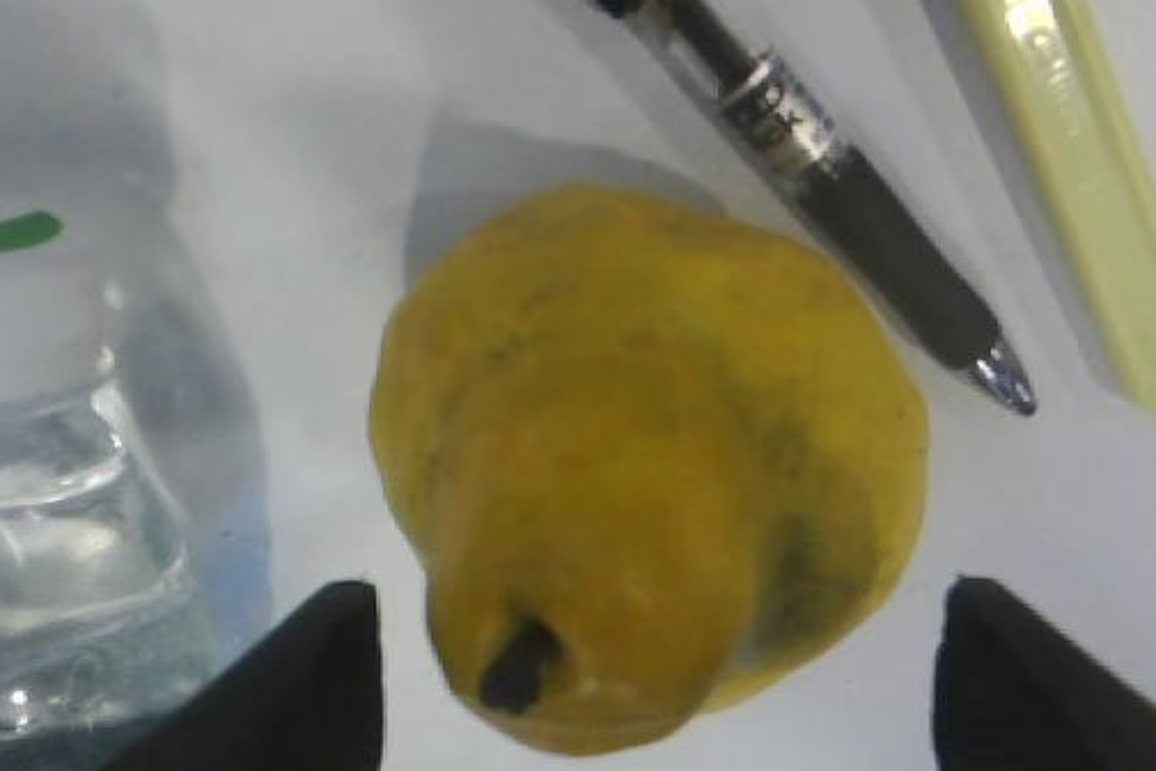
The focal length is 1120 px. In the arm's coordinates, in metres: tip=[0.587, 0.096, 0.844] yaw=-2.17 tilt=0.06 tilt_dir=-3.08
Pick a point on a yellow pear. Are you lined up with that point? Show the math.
Yellow pear: pixel (650, 423)
Going straight down, the gripper lands at: (660, 661)
Offset right in the picture ≈ -0.001 m
Offset up in the picture ≈ 0.027 m
Picture right, in the arm's axes = (cos(yaw), sin(yaw)) = (cos(-2.17), sin(-2.17)) = (-0.564, -0.826)
Picture up, in the arm's axes = (-sin(yaw), cos(yaw)) = (0.826, -0.564)
Move = offset right × picture right + offset up × picture up = -0.001 × (-0.564, -0.826) + 0.027 × (0.826, -0.564) = (0.023, -0.014) m
Goal = tip + move = (0.587, 0.096) + (0.023, -0.014) = (0.610, 0.082) m
Distance to move = √(0.023² + (-0.014)²) = 0.027 m
Lined up (within 0.02 m)? 0.027 ≥ 0.02, so no
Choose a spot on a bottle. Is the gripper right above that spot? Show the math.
Bottle: pixel (58, 632)
Going straight down, the gripper lands at: (660, 661)
Offset right in the picture ≈ -0.078 m
Offset up in the picture ≈ -0.014 m, after correcting for the viewing angle (in raw pixels, the point is above the landing spot)
Picture right, in the arm's axes = (cos(yaw), sin(yaw)) = (cos(-2.17), sin(-2.17)) = (-0.564, -0.826)
Picture up, in the arm's axes = (-sin(yaw), cos(yaw)) = (0.826, -0.564)
Move = offset right × picture right + offset up × picture up = -0.078 × (-0.564, -0.826) + (-0.014) × (0.826, -0.564) = (0.032, 0.072) m
Goal = tip + move = (0.587, 0.096) + (0.032, 0.072) = (0.619, 0.168) m
Distance to move = √(0.032² + 0.072²) = 0.079 m
Lined up (within 0.02 m)? 0.079 ≥ 0.02, so no
